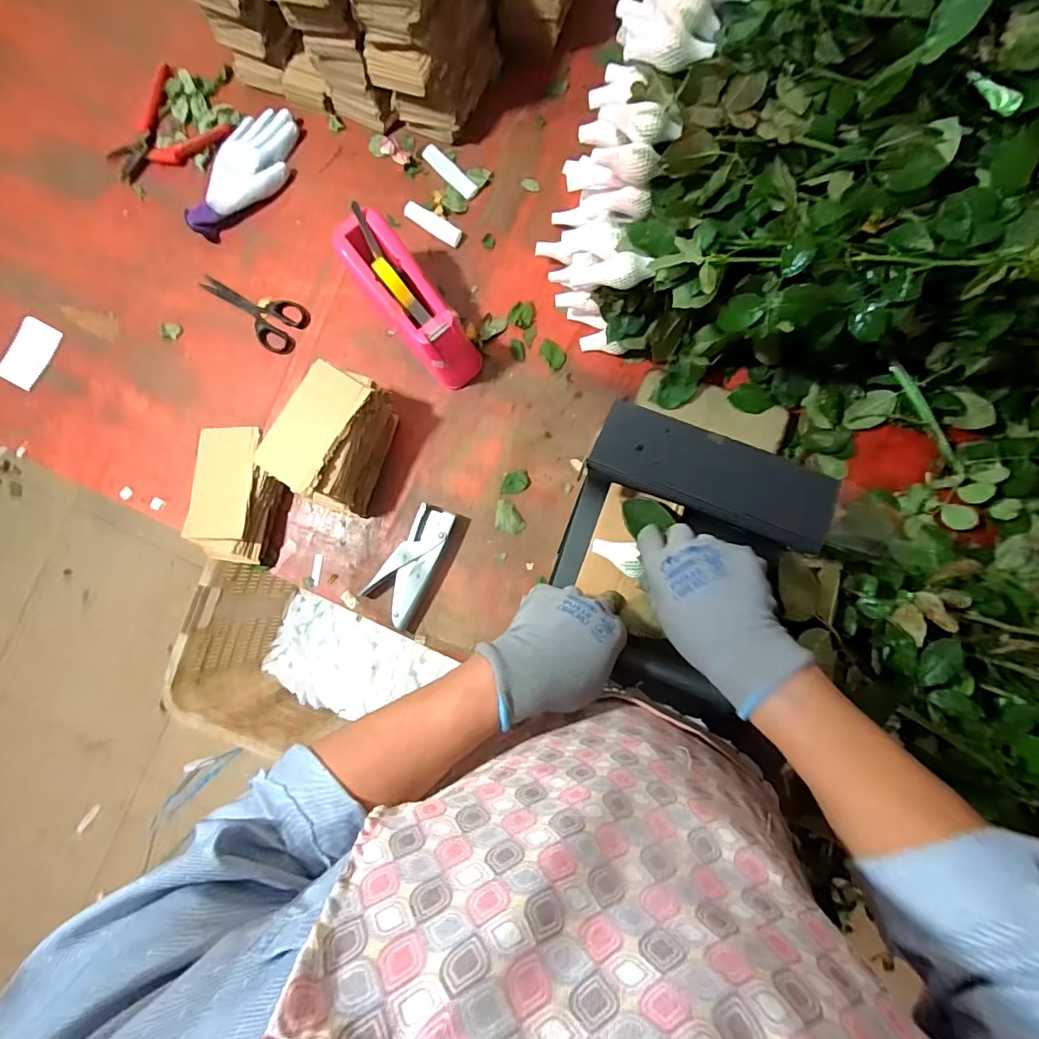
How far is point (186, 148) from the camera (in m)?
0.712
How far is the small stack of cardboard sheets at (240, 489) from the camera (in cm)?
63.7
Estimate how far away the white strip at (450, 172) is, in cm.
67.2
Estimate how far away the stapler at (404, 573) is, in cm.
62.1
